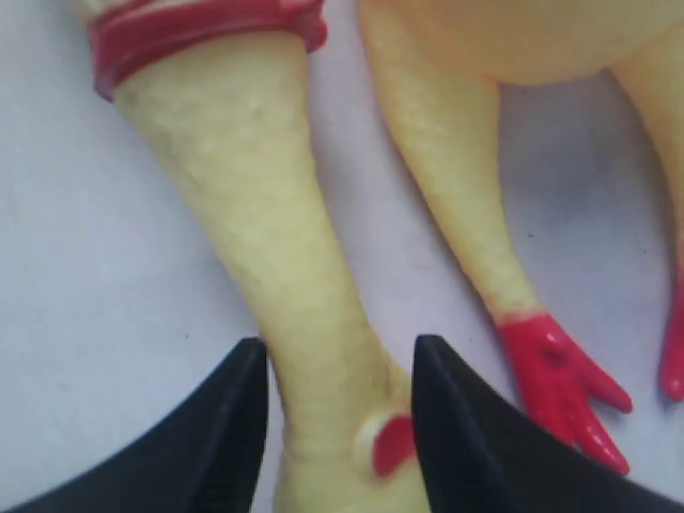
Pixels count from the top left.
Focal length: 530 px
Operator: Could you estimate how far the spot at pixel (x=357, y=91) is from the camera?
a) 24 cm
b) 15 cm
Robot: b
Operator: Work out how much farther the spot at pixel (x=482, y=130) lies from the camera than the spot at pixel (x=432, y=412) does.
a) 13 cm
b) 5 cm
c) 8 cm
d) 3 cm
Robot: d
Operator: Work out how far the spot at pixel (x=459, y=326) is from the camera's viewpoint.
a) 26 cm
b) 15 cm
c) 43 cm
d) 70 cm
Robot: b
